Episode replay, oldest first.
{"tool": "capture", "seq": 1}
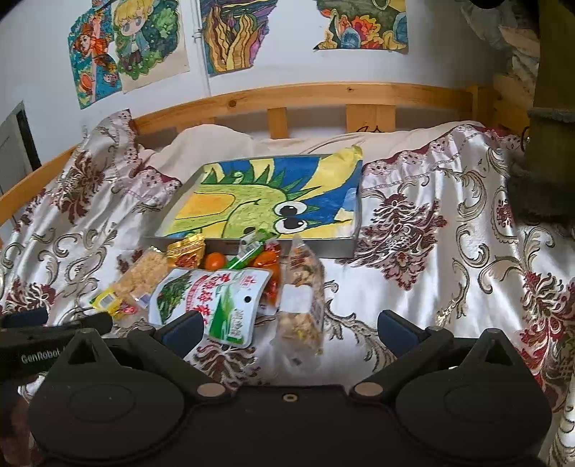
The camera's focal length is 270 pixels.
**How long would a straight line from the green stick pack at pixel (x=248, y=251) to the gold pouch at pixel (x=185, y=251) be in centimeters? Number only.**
10.8

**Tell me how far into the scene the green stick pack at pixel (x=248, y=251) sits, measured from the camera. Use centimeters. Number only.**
33.4

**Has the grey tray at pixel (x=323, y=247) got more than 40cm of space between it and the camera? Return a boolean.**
false

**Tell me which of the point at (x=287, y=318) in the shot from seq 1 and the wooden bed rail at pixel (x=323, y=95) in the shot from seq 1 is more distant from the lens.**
wooden bed rail at pixel (x=323, y=95) in the shot from seq 1

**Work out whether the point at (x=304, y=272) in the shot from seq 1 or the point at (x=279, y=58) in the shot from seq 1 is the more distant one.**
point at (x=279, y=58) in the shot from seq 1

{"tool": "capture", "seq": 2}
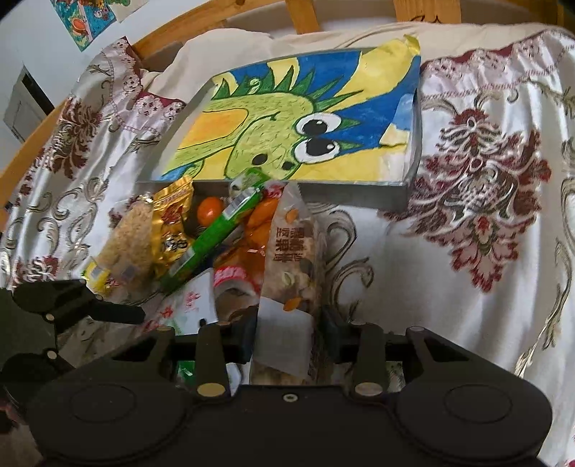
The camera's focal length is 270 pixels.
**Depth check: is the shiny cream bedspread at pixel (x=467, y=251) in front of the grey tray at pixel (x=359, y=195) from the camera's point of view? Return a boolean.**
true

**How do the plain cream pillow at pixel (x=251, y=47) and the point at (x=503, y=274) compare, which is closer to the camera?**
point at (x=503, y=274)

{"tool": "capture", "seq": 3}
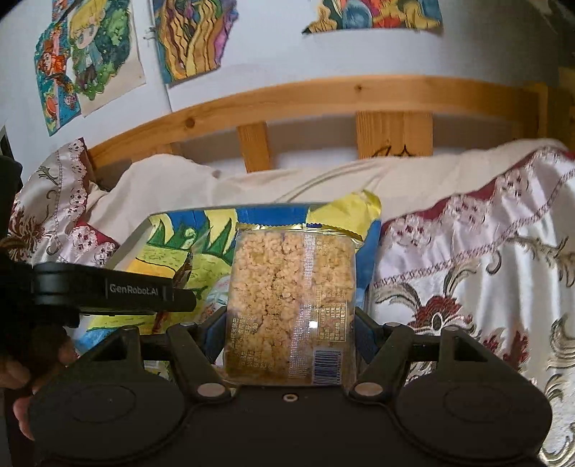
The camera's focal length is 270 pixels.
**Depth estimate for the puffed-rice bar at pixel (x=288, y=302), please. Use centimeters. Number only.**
13.4

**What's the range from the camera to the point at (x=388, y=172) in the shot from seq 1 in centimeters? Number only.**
45.8

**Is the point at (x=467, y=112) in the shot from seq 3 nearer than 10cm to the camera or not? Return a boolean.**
false

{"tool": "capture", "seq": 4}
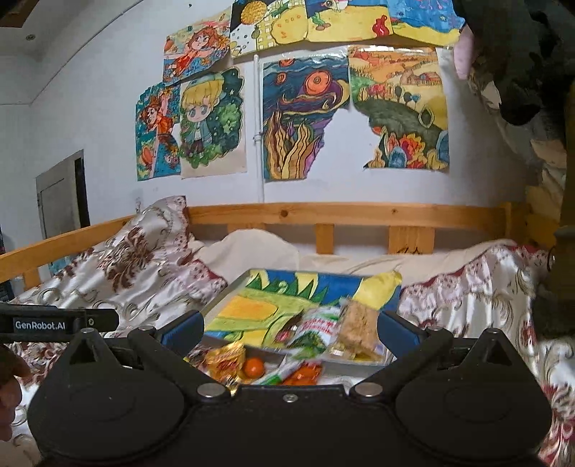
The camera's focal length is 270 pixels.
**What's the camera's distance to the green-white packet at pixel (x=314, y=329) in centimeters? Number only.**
42.1

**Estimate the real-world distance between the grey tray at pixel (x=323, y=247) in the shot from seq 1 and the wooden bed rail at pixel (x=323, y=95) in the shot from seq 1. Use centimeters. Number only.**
40.5

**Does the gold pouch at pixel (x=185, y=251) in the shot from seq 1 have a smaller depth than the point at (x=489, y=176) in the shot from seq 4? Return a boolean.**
true

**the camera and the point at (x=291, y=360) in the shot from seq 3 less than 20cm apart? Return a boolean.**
true

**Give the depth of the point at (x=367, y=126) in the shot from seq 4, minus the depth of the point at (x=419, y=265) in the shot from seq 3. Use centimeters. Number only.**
41.2

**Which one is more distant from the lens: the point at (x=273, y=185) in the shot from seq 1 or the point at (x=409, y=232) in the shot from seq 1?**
point at (x=273, y=185) in the shot from seq 1

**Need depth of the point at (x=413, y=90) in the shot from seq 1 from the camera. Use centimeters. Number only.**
49.3

